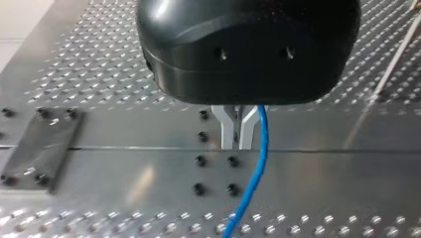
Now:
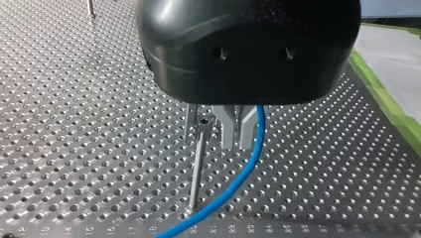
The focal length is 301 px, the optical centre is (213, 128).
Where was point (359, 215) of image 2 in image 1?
out of view
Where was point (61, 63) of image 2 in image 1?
out of view
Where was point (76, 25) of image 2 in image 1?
out of view
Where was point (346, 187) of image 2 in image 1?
out of view
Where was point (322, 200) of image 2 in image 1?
out of view
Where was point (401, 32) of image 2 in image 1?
out of view
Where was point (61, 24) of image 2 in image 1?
out of view
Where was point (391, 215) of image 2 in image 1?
out of view
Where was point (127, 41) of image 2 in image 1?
out of view
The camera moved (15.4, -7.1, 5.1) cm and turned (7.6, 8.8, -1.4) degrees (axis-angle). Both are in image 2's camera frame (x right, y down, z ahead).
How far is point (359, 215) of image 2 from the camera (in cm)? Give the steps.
Same point in image 1: out of view, so can't triangulate
Depth by eye ≈ 34.7 cm
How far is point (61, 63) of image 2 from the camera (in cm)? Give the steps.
Same point in image 1: out of view, so can't triangulate
Depth by eye ≈ 49.9 cm
